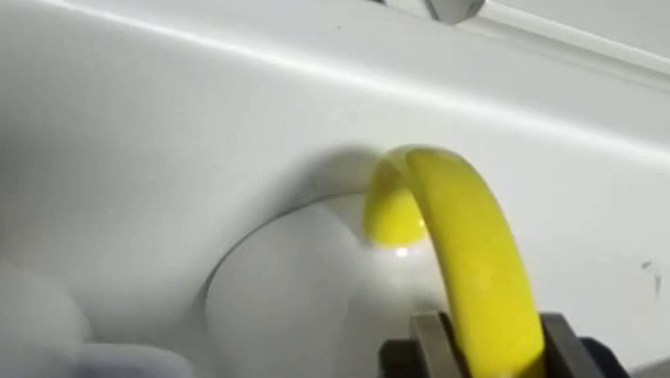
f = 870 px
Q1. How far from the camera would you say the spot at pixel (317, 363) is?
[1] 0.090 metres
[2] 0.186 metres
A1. 2

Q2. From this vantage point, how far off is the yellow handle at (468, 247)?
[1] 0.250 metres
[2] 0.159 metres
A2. 2

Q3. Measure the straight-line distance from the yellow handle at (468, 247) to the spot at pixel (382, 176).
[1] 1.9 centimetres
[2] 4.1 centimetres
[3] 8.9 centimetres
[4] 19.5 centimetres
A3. 2

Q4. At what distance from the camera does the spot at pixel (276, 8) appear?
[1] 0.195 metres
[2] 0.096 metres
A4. 1

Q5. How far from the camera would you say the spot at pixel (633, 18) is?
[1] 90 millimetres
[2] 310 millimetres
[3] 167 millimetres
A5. 2

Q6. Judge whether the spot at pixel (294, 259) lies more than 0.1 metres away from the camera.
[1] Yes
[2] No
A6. 1

